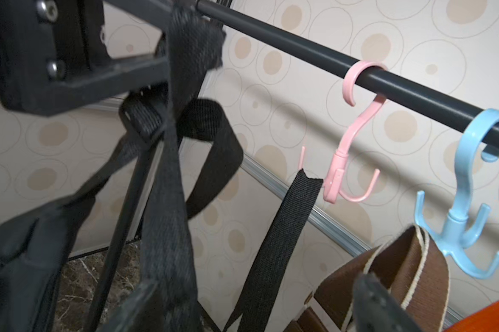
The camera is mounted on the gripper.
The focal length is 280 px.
(1) If a pan meant to centre the blue hook went the wrong way, which edge of the view would the blue hook drift toward, right or left?
Solution: right
(2) Would a gripper nudging the blue hook straight to the image's closest side edge push it left or right?
Solution: right
